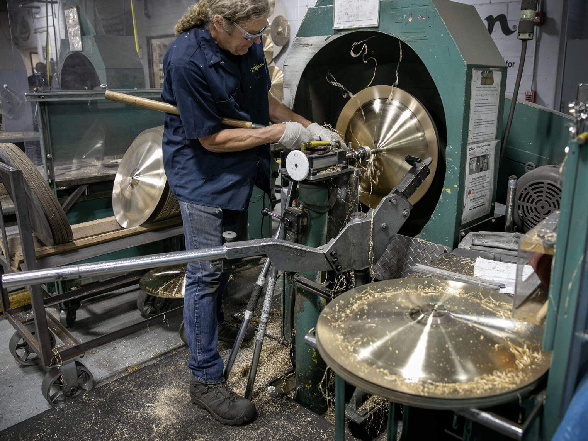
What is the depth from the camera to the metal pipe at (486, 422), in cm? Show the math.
Edge pixels: (458, 410), (521, 438)
Actual size across the line of sight ≈ 13.3 cm
Size in the image = √((521 − 458)² + (438 − 410)²) = 69 px
Focal length ≈ 460 px
Distance = focal length × actual size / size in the image = 460 × 13.3 / 69 = 88.7 cm
